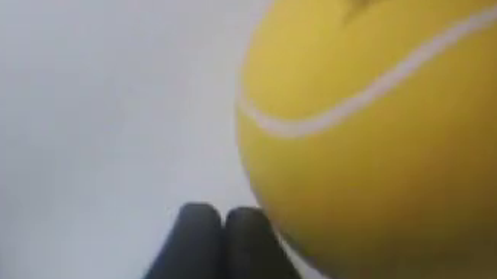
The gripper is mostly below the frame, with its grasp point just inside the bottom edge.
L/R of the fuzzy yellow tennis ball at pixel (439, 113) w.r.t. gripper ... right
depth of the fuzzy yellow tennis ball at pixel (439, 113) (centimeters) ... 9
